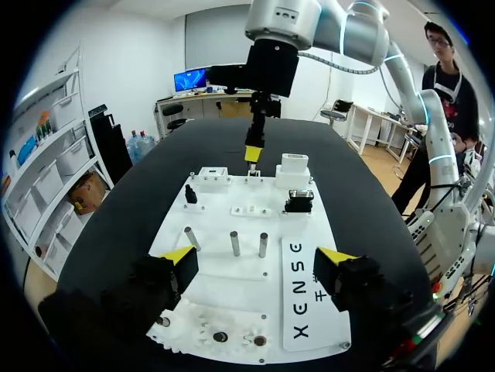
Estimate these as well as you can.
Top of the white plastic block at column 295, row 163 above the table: 62mm
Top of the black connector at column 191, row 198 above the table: 43mm
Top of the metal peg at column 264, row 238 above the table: 51mm
